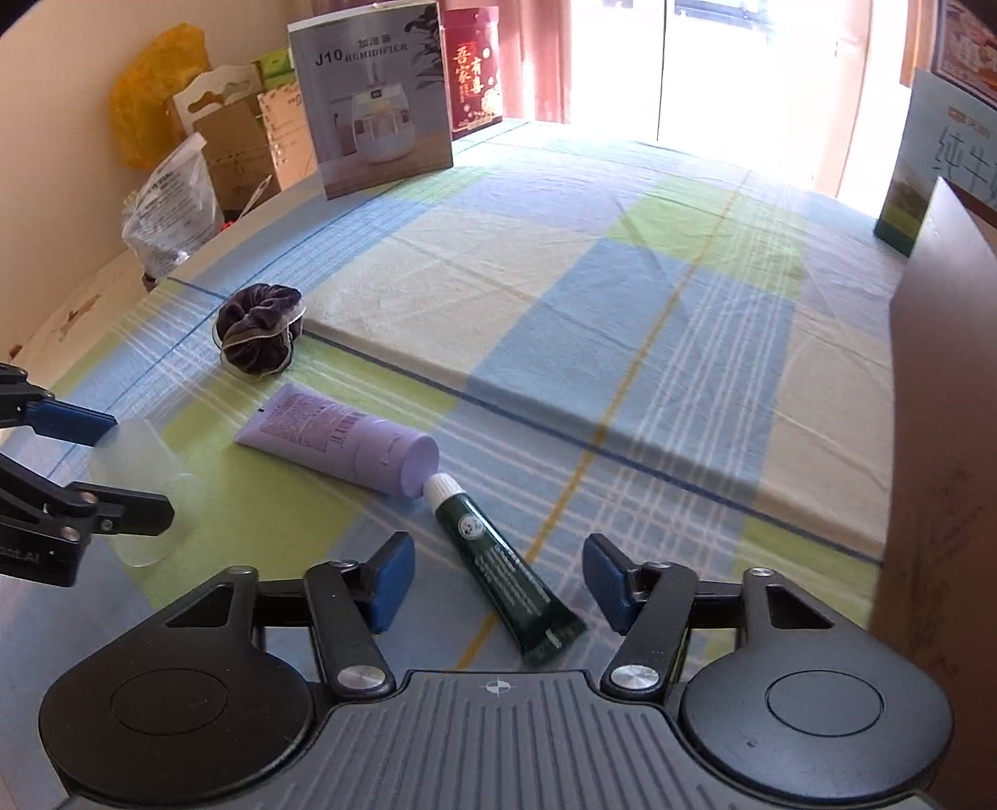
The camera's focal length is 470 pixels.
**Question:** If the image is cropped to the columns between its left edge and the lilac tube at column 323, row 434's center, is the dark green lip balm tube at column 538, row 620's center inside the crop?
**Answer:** No

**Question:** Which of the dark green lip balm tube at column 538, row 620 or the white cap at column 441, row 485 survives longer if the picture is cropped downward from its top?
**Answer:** The dark green lip balm tube

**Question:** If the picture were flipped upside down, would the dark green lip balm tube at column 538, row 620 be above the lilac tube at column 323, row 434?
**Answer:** Yes

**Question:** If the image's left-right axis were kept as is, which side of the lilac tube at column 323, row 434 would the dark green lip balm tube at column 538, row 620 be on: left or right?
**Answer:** Right

